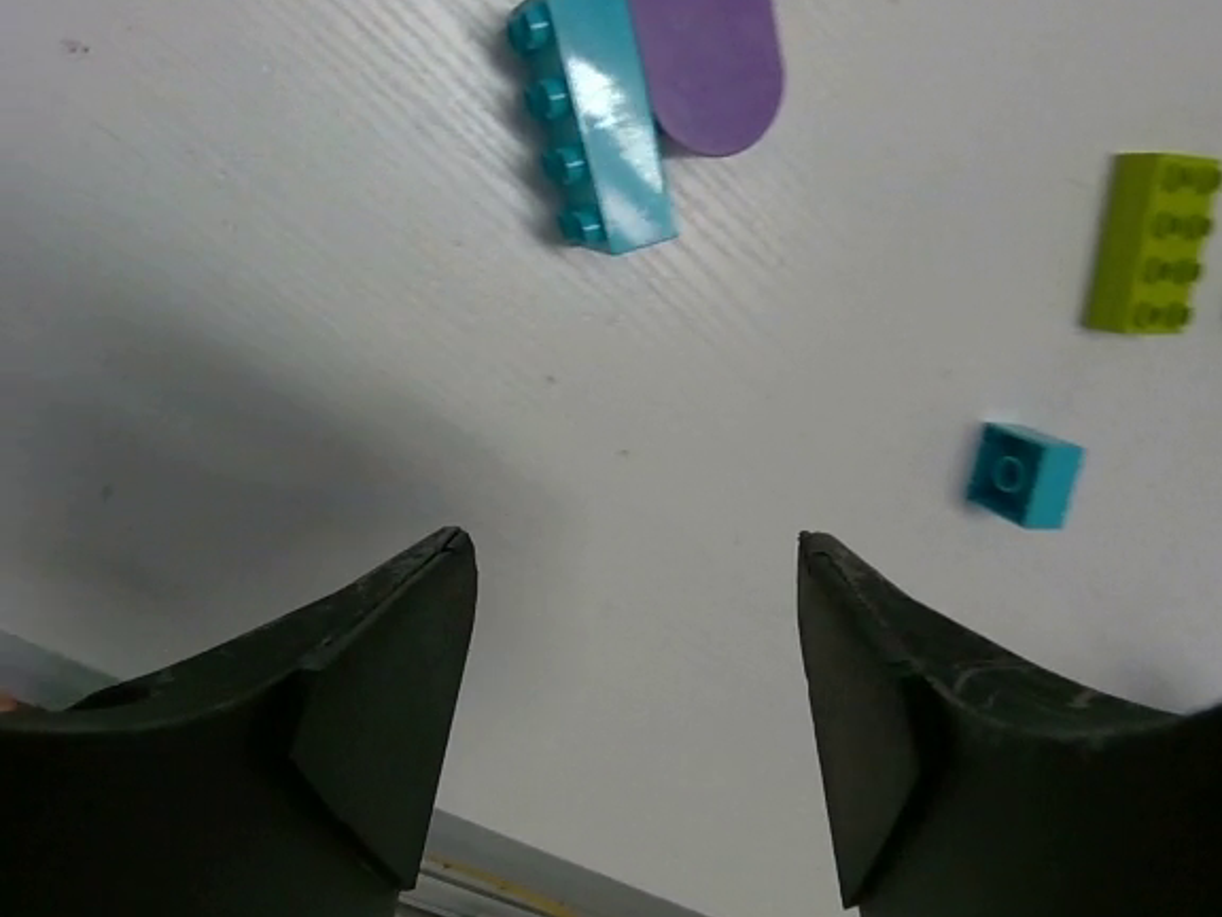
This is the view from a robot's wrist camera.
- If you read the photo like a line of English text, does the lime green brick near <1157, 215> come before or after the middle?
- after
- Making a two-panel strip of the lime green brick near <1157, 215> and the cyan-blue two-by-four studded brick near <573, 35> arranged as they are in the photo, which panel goes on the right, the cyan-blue two-by-four studded brick near <573, 35> or the lime green brick near <1157, 215>?
- the lime green brick
- Suppose the image is a map with north at the bottom. Is the lime green brick near <1157, 215> north of the cyan-blue two-by-four studded brick near <573, 35>?
- yes
